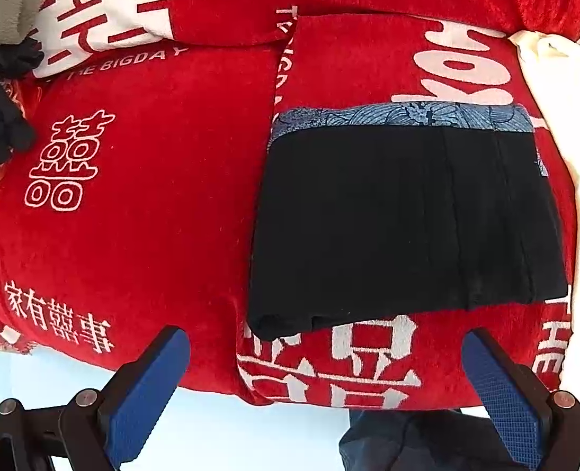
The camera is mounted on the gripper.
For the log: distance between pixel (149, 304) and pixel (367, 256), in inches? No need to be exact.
10 inches
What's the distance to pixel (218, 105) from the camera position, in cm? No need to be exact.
41 centimetres
